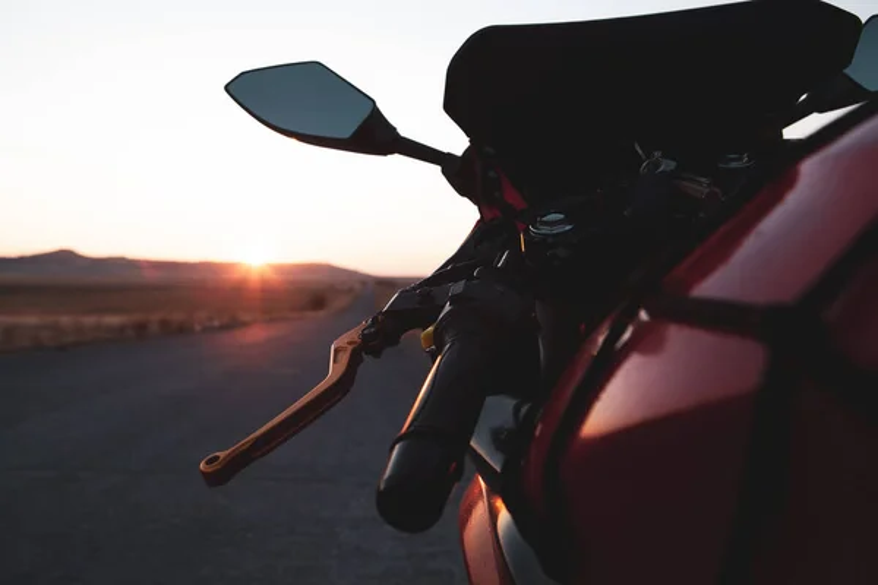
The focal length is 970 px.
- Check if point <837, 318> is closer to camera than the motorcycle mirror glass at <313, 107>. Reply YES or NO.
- YES.
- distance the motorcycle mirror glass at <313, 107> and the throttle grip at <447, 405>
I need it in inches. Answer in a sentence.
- Between the motorcycle mirror glass at <313, 107> and the throttle grip at <447, 405>, the distance is 12.6 in.
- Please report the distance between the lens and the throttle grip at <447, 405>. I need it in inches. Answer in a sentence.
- The throttle grip at <447, 405> has a depth from the camera of 20.2 in.
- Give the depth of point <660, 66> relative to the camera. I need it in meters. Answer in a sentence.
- Point <660, 66> is at a depth of 0.582 m.
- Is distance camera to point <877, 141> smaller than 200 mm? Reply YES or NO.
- NO.
